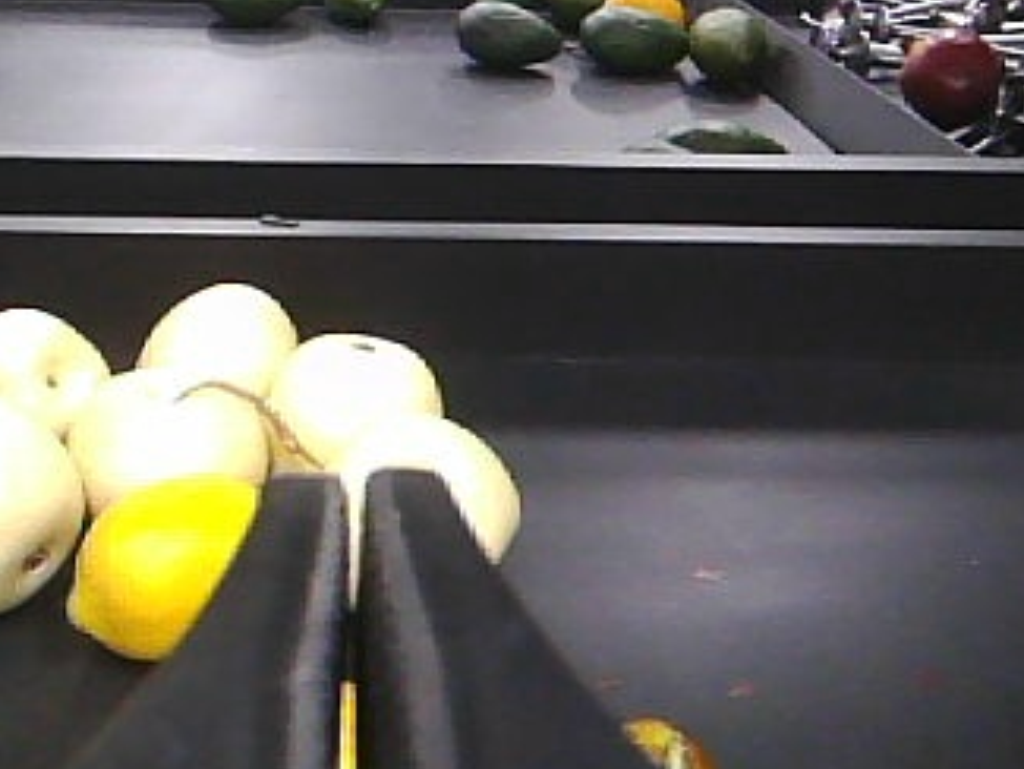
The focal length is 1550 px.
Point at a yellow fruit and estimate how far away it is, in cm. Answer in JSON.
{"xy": [155, 553], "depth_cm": 56.2}
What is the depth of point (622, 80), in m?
1.37
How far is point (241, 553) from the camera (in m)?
0.10
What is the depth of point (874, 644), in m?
0.61
